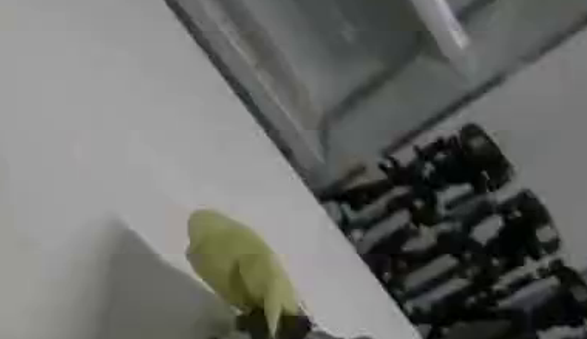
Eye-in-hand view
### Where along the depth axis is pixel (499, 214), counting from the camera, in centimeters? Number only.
130.5

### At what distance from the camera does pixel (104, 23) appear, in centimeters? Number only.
39.7

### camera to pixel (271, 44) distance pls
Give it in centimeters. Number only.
138.3

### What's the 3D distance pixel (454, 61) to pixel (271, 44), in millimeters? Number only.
504

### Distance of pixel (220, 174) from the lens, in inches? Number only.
16.9

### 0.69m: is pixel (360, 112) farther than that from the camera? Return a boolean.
True

